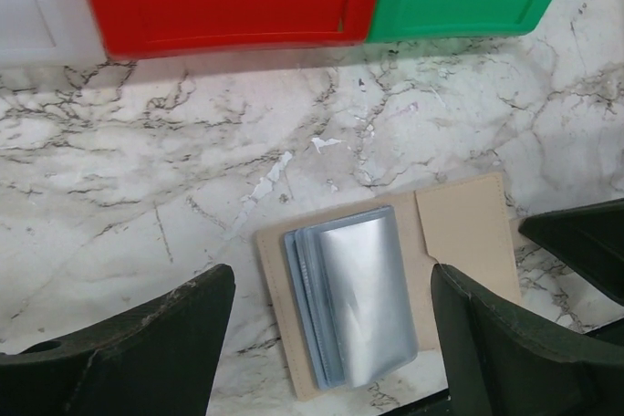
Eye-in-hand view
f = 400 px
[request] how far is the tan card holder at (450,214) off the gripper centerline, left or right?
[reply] 7.3cm to the right.
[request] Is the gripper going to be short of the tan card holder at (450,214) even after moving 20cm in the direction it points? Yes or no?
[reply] No.
